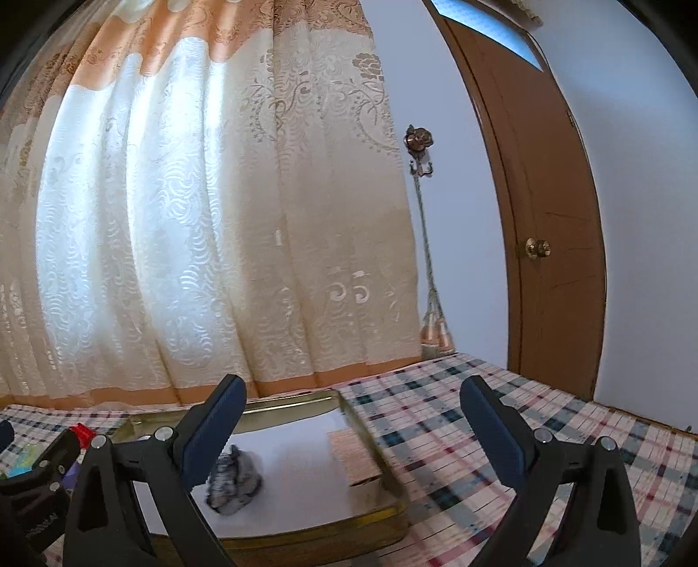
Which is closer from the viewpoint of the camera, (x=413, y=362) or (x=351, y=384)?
(x=351, y=384)

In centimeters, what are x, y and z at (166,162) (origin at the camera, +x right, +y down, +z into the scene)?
(-28.8, -21.5, 30.0)

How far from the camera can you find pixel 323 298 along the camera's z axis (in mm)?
411

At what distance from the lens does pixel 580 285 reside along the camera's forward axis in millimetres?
760

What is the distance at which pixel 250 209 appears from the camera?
14.47 inches

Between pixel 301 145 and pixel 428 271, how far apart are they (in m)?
0.340

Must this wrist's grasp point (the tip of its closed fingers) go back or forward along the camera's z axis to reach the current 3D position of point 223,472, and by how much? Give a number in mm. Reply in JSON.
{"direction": "forward", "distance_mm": 55}

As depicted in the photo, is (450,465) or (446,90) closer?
(450,465)

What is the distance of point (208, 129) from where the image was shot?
33.6 cm

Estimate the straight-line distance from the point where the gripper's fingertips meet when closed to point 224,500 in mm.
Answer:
168

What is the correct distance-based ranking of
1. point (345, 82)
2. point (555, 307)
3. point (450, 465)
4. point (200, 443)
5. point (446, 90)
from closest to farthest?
point (200, 443), point (450, 465), point (345, 82), point (446, 90), point (555, 307)

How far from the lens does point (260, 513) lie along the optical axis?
0.165 metres

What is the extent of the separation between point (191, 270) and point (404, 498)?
1.245ft

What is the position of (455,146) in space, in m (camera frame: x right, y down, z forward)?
(0.254, -0.381, 0.548)

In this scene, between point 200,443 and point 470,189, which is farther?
point 470,189

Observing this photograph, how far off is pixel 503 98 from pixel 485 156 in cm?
32.4

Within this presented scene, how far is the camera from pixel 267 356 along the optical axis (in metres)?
0.407

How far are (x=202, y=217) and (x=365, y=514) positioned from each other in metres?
0.401

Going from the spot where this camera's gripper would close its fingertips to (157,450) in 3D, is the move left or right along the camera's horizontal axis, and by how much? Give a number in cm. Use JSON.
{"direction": "left", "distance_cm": 5.6}

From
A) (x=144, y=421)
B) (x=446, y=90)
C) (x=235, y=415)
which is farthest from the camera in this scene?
(x=446, y=90)

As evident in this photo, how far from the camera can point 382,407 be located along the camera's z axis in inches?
13.78

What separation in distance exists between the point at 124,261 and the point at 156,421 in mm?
244

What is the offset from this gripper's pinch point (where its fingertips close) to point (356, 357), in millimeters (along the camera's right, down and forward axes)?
(5, 59, 318)

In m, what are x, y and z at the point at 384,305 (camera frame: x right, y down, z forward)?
(0.055, 0.009, 0.447)

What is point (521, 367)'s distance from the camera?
0.682 meters

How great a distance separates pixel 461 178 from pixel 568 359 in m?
0.810

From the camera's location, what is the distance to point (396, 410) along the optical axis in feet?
1.104
